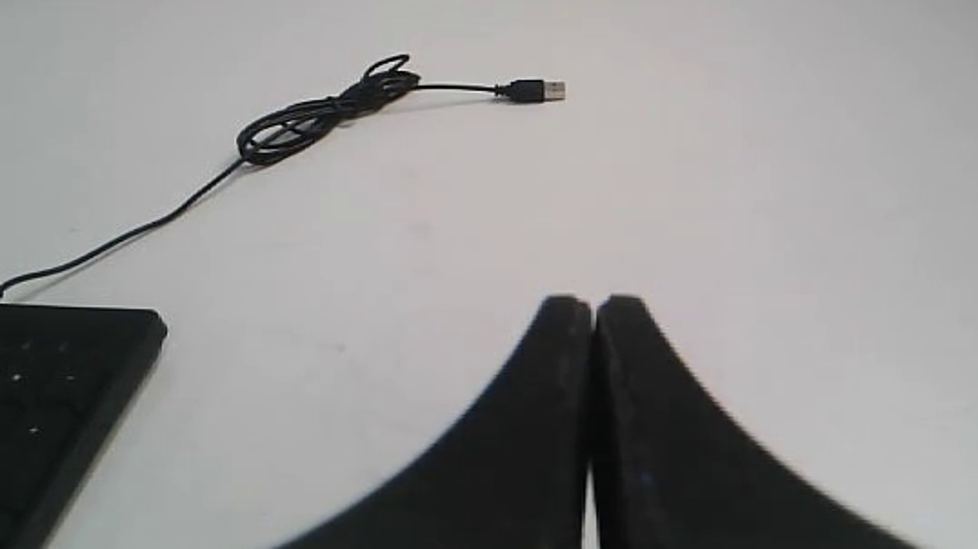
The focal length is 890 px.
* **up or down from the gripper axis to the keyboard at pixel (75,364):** down
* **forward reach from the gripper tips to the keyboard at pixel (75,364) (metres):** 0.18
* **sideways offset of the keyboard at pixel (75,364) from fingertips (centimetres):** left: 18
